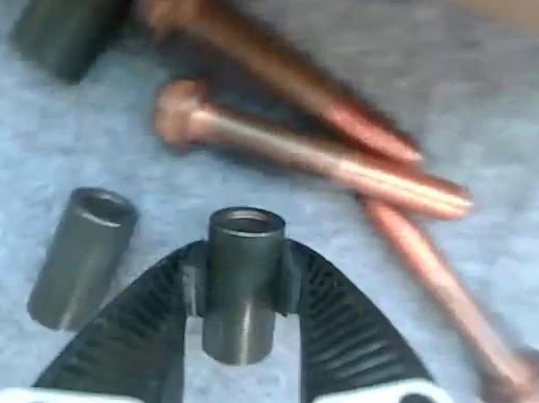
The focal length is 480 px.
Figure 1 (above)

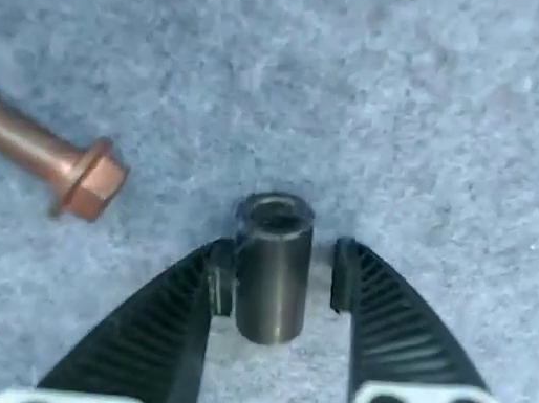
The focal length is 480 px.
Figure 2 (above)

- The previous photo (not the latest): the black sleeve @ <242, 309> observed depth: 11.2cm.
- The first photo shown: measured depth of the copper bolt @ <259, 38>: 10.9cm.
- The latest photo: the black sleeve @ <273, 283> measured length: 3.7cm.
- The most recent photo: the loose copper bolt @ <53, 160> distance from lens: 9.9cm.
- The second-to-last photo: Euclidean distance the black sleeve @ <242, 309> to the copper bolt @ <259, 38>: 6.3cm.
